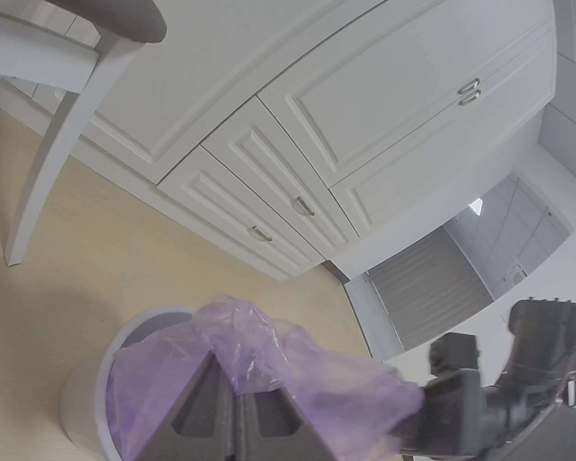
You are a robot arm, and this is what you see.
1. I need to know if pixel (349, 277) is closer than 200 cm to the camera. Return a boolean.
False
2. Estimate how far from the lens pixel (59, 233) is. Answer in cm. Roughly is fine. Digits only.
33
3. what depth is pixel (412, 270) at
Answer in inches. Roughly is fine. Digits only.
243
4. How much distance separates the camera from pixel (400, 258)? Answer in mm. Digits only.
6377
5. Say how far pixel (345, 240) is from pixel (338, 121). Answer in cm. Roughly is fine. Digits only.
56
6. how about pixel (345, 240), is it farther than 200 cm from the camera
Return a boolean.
False
